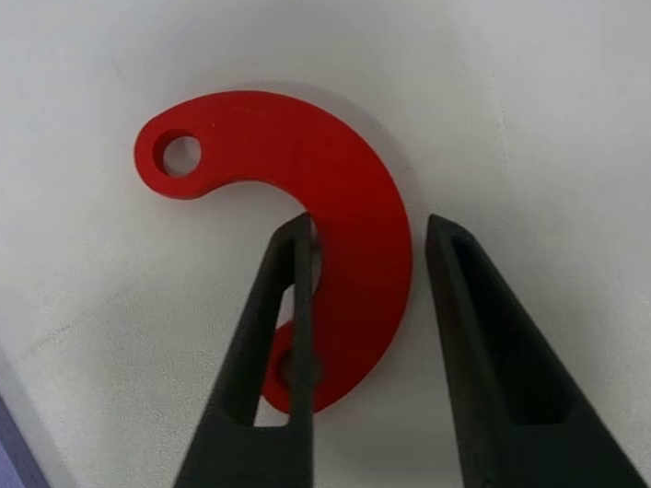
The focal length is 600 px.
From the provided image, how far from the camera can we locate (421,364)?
12.8 cm

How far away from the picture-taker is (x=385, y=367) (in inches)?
5.06

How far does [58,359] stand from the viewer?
13.2 centimetres

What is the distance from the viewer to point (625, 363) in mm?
127

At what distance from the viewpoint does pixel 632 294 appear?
0.420ft

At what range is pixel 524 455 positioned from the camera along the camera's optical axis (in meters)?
0.073

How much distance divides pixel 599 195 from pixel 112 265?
0.109m

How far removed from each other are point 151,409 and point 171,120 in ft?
0.209

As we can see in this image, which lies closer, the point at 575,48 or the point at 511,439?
the point at 511,439

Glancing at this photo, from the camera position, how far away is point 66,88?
0.453ft

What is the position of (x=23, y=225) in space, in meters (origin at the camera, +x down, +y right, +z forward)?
(-0.004, -0.069, 0.136)

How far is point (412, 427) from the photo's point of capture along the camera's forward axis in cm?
12.7

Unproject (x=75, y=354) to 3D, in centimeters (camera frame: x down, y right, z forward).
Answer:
(2.5, -5.6, 13.2)

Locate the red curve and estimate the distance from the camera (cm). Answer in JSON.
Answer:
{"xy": [342, 204], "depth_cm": 12.8}

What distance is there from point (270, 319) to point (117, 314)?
4.8 centimetres

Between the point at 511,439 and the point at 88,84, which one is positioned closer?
the point at 511,439

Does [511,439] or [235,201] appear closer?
[511,439]

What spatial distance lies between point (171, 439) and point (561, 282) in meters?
0.092
